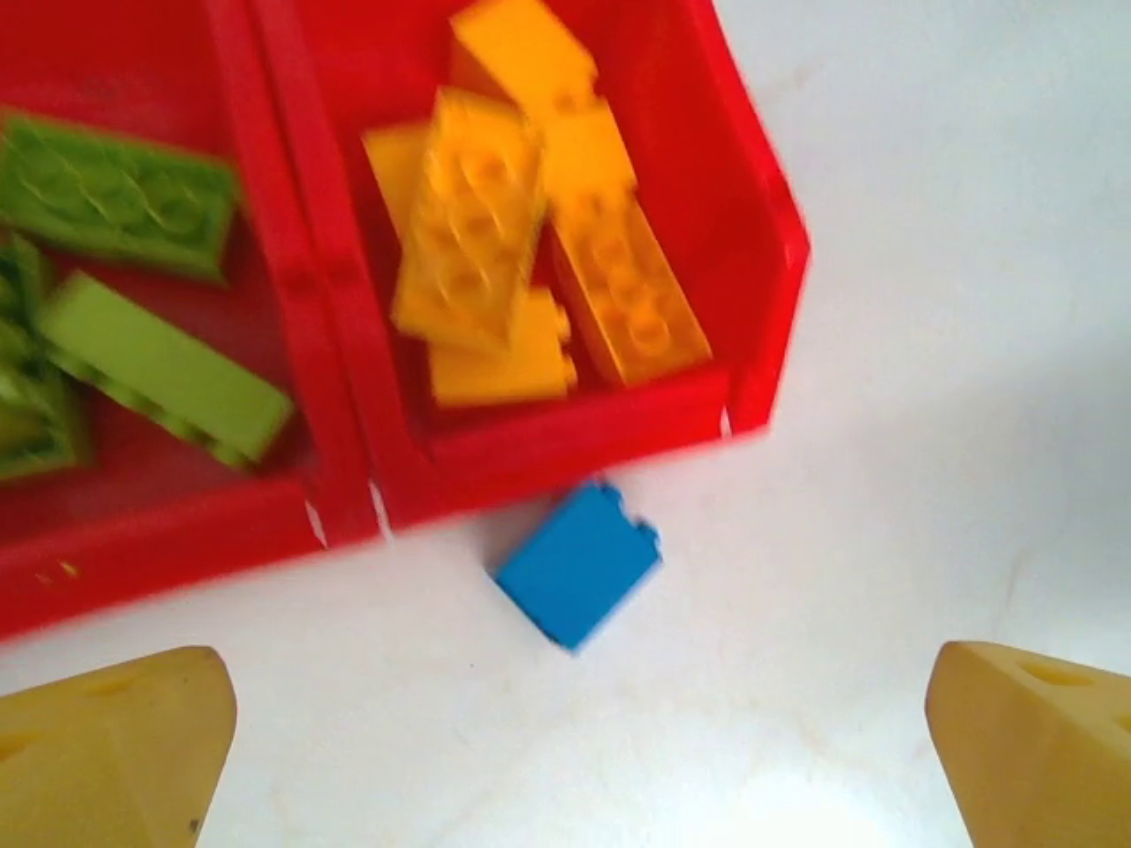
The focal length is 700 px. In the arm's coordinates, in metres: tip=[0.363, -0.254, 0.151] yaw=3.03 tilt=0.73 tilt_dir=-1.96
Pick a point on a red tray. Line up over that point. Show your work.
Red tray: pixel (760, 265)
Spot straight below the gripper: (479, 636)
Offset right in the picture ≈ 0.067 m
Offset up in the picture ≈ 0.098 m
Picture right, in the arm's axes = (cos(yaw), sin(yaw)) = (cos(3.03), sin(3.03)) = (-0.994, 0.111)
Picture up, in the arm's axes = (-sin(yaw), cos(yaw)) = (-0.111, -0.994)
Move = offset right * picture right + offset up * picture up = 0.067 * (-0.994, 0.111) + 0.098 * (-0.111, -0.994) = (-0.077, -0.090) m
New position = tip + move = (0.363, -0.254) + (-0.077, -0.090) = (0.286, -0.344) m
Distance to move = sqrt((-0.077)^2 + (-0.090)^2) = 0.118 m
Lined up already (within 0.02 m)? 0.118 >= 0.02, so no
